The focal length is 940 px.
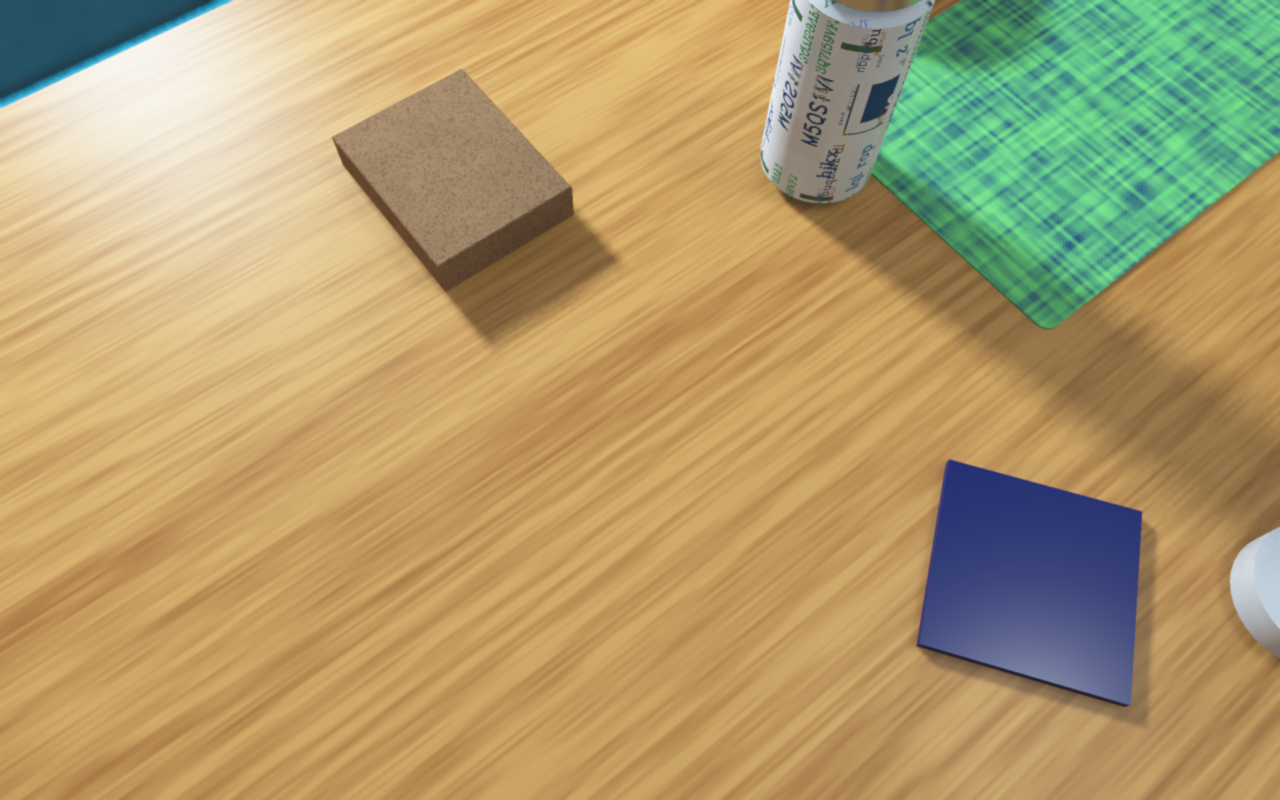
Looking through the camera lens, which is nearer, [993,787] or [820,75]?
[993,787]

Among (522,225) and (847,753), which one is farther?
(522,225)

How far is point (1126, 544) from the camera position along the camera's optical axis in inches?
17.98

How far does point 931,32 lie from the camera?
2.003ft

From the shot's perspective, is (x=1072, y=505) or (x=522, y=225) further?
(x=522, y=225)

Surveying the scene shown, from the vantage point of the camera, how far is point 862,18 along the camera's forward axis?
0.426 metres

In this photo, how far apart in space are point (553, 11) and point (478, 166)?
156 mm

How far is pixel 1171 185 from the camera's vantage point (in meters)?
0.560

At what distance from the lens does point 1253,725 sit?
0.426 m

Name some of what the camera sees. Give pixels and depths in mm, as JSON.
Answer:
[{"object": "box", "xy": [454, 178], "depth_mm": 520}]

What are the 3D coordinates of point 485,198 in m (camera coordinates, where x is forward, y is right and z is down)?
(0.515, -0.084, -0.110)

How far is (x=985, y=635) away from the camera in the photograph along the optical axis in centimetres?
43.6

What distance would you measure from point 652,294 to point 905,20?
0.185 meters

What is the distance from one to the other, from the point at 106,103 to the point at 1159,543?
2.098 ft

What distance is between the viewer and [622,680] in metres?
0.429

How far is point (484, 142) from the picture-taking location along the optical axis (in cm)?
53.2

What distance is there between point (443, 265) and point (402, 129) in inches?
3.77

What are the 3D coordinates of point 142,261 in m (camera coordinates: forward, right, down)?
(0.522, -0.276, -0.077)
